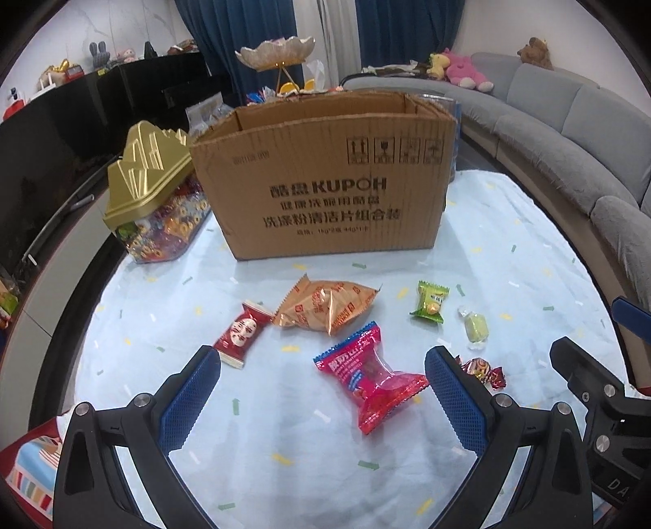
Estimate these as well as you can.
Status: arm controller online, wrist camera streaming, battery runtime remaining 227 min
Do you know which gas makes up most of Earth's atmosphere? Nitrogen
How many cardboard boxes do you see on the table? There is one cardboard box on the table.
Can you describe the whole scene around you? I'm looking at a table with a pale, speckled cloth, where several wrapped snacks lie in front of a brown cardboard box and a clear jar with a gold lid. Behind the table are a grey sofa with soft toys on it and dark blue curtains, and a glossy black counter stands to the left. Black gripper jaws with blue pads reach in from the bottom of the view.
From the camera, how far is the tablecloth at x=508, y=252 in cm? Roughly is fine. 24 cm.
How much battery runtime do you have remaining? 227 minutes
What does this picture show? It shows wrapped snacks, a cardboard box and a gold-lidded jar on a cloth-covered table in a living room, with black and blue grippers in the foreground.
